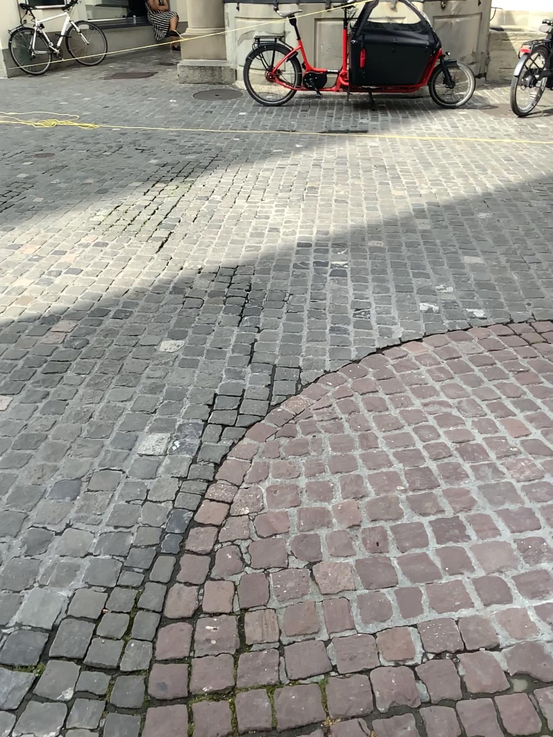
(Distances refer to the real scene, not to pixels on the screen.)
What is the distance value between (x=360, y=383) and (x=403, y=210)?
2196mm

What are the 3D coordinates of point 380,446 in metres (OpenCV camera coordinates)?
(0.37, 0.30, 2.16)

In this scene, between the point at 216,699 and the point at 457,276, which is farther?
the point at 457,276

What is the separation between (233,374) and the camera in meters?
2.59

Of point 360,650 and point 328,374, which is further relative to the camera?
point 328,374

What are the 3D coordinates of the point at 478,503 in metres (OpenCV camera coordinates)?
(0.63, 0.44, 1.89)

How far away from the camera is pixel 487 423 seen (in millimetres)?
2244

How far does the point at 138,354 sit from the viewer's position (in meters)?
2.73

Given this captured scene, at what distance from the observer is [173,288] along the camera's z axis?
3.30 metres

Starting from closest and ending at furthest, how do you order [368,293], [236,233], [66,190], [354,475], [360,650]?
1. [360,650]
2. [354,475]
3. [368,293]
4. [236,233]
5. [66,190]

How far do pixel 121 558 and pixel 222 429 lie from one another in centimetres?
65

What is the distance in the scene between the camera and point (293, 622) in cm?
159

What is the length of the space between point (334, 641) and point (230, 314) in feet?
5.99

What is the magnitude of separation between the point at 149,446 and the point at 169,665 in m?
0.85

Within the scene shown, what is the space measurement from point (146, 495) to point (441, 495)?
94 centimetres

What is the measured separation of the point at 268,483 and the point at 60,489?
68 cm

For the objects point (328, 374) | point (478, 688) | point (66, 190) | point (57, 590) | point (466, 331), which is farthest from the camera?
point (66, 190)

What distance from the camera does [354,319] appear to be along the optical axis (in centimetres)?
299

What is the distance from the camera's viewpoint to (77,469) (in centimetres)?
210

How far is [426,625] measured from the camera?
155 cm

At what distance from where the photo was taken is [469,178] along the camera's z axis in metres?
4.96

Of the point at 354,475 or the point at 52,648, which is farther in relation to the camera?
the point at 354,475

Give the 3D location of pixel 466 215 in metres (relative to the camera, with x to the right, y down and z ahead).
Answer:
(1.32, -0.99, 4.21)
